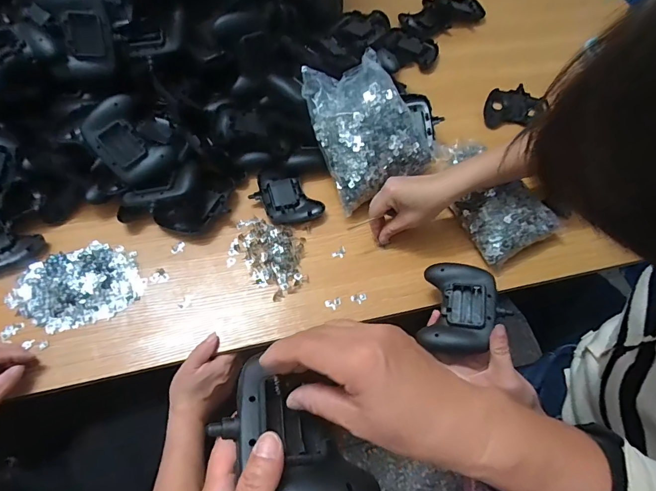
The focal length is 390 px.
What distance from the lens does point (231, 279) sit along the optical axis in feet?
1.86

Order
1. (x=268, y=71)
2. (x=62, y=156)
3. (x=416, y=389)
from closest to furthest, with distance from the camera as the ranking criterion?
(x=416, y=389), (x=62, y=156), (x=268, y=71)

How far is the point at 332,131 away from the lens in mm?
597

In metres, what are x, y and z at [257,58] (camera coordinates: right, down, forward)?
(-0.114, -0.301, 0.634)

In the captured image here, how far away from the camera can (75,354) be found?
1.701ft

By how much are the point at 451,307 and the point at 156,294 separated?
40.8 centimetres

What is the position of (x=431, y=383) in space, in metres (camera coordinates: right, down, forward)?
(0.059, 0.078, 0.220)

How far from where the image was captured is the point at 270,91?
66.2cm

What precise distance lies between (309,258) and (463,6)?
0.72m

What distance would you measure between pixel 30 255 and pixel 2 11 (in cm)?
38.2

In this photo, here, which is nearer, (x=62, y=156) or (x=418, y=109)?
(x=62, y=156)

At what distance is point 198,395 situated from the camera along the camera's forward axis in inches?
19.30

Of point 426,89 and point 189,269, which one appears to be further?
point 426,89

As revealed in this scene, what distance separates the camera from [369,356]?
218 millimetres

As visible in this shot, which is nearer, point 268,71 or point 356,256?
point 356,256

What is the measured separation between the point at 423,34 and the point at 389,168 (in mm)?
417

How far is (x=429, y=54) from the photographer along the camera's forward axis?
2.641 feet

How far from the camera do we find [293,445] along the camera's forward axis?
0.26m

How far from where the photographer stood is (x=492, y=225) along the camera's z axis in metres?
0.57

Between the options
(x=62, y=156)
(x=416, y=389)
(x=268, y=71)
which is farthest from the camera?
(x=268, y=71)

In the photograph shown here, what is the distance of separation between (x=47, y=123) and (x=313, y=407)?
2.043 feet

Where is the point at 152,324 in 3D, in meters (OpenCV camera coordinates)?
(-0.244, 0.110, 0.542)

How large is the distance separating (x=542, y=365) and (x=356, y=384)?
0.62m
